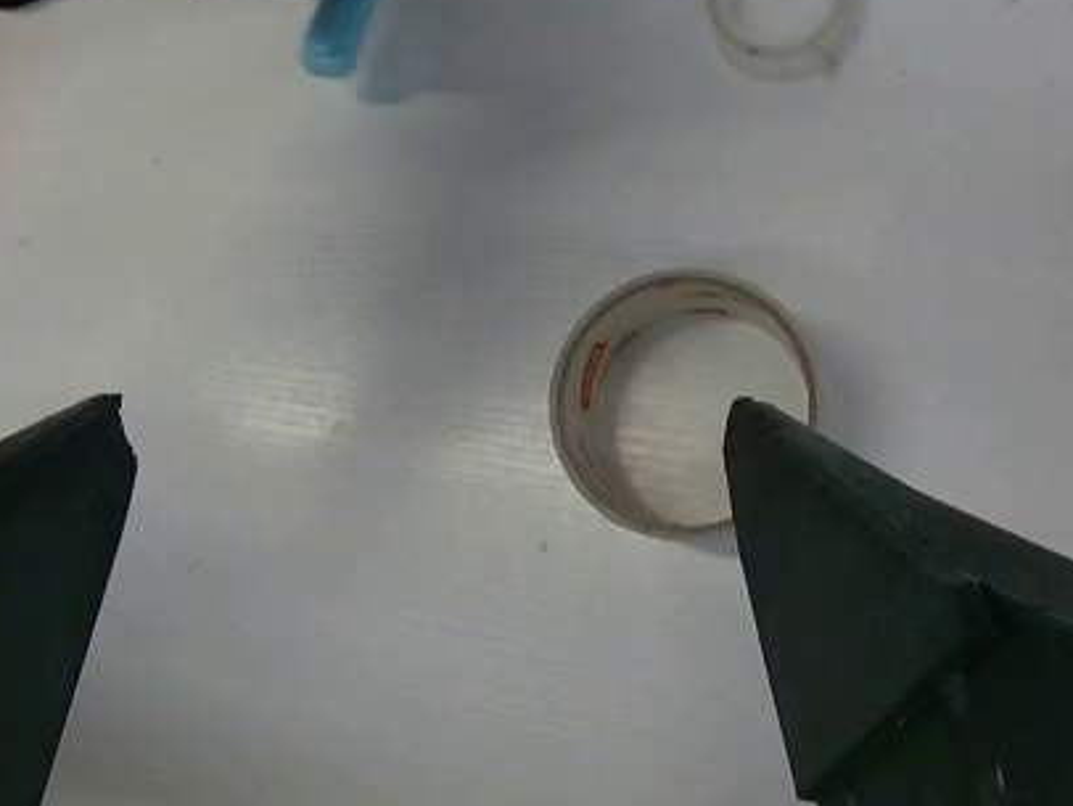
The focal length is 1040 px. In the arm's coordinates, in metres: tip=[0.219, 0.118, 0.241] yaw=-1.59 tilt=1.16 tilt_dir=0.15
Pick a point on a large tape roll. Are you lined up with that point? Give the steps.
Large tape roll: at (683, 403)
Spot straight below the gripper: (688, 507)
Error right in the picture ~ -0.001 m
Error up in the picture ~ 0.036 m
Picture right, in the arm's axes = (cos(yaw), sin(yaw)) = (cos(-1.59), sin(-1.59)) = (-0.019, -1.000)
Picture up, in the arm's axes = (-sin(yaw), cos(yaw)) = (1.000, -0.019)
Move = error right * picture right + error up * picture up = -0.001 * (-0.019, -1.000) + 0.036 * (1.000, -0.019) = (0.036, 0.000) m
New position = tip + move = (0.219, 0.118) + (0.036, 0.000) = (0.255, 0.118) m
Distance to move = sqrt(0.036**2 + 0.000**2) = 0.036 m
Lined up (within 0.02 m)? 0.036 >= 0.02, so no
